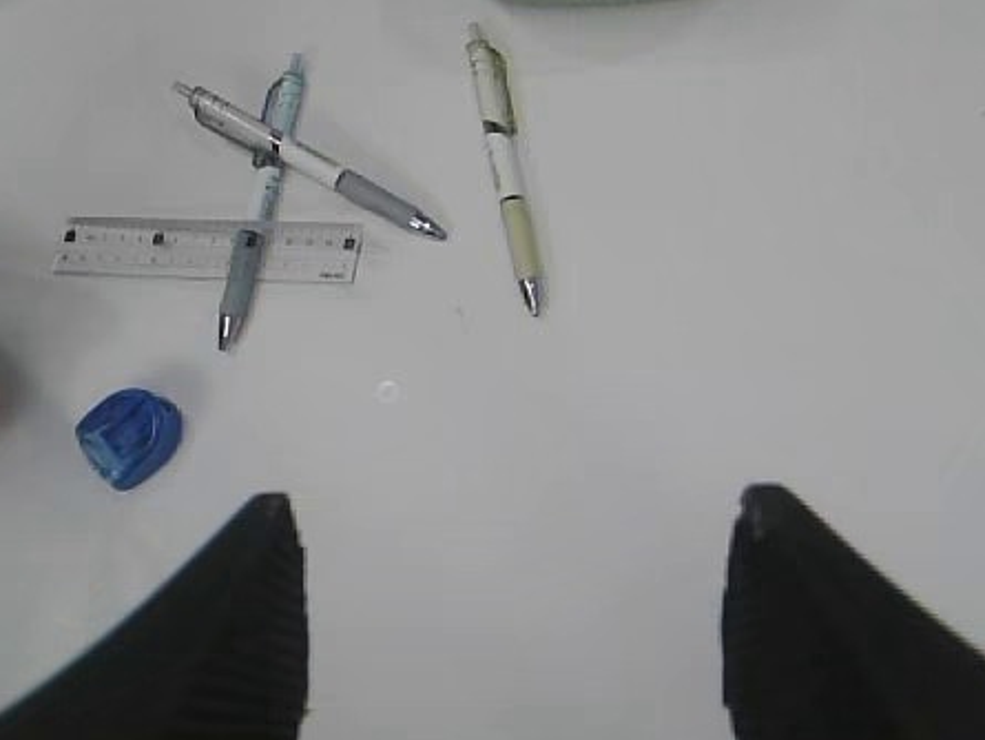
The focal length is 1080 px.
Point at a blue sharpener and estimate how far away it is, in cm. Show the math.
Pixel: (127, 435)
Endpoints: (93, 466), (169, 402)
Apparent size = √((169 − 93)² + (466 − 402)²) = 99 px
True size ≈ 4.2 cm
Depth = focal length × true size ÷ apparent size = 1080 × 4.2 ÷ 99 = 45.8 cm
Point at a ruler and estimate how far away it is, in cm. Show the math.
Pixel: (98, 244)
Endpoints: (206, 278), (207, 220)
Apparent size = √((207 − 206)² + (278 − 220)²) = 58 px
True size ≈ 2.8 cm
Depth = focal length × true size ÷ apparent size = 1080 × 2.8 ÷ 58 = 52.1 cm
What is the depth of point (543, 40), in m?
0.52
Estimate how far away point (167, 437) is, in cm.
48.2
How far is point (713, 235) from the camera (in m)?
0.47
